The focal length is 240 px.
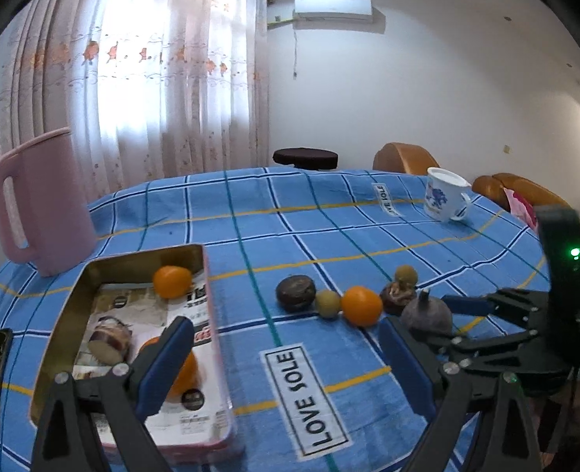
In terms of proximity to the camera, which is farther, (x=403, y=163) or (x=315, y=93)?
(x=315, y=93)

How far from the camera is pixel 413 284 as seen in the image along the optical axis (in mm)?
248

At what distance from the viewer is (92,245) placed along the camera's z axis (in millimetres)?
302

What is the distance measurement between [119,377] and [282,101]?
2.70 m

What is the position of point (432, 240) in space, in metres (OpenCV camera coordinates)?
(0.244, 0.004, 0.357)

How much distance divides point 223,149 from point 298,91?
1.16 m

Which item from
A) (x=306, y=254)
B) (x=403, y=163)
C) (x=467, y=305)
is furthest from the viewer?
(x=403, y=163)

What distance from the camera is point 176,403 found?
0.13 meters

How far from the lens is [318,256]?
0.30 metres

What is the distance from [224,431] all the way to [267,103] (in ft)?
8.51

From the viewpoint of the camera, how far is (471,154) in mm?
2029

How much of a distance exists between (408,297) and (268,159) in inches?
97.96

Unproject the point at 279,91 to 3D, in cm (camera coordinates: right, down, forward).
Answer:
(-10.9, -155.9, 224.9)

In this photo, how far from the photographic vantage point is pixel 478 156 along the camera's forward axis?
6.619 ft

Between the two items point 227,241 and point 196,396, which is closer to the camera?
point 196,396

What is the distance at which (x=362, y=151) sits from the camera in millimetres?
2370

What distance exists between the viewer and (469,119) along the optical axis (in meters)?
1.87

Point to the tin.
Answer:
(209, 322)
